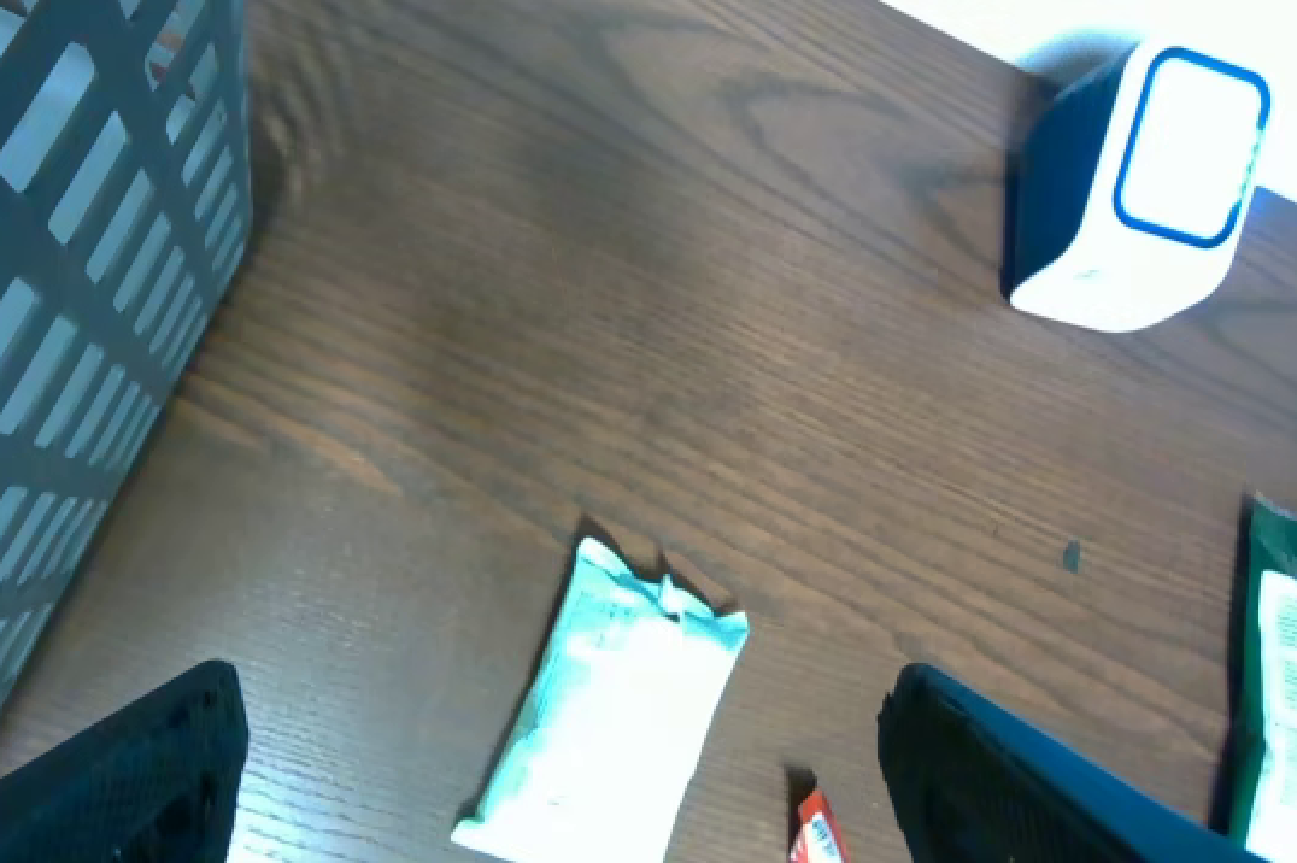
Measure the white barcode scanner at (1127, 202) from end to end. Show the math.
Physical size: about 13.9 cm
Opposite edges: (1096, 329), (1167, 44)
Size in pixels = sqrt((1167 - 1096)^2 + (329 - 44)^2) = 294 px
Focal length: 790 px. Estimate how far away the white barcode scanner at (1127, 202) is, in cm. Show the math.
Depth = focal length * physical size / size in pixels = 790 * 13.9 / 294 = 37.4 cm
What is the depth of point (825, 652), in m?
0.368
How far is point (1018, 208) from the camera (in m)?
0.430
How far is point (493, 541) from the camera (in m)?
0.341
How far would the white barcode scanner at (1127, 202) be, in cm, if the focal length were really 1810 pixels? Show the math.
Depth = focal length * physical size / size in pixels = 1810 * 13.9 / 294 = 85.6 cm
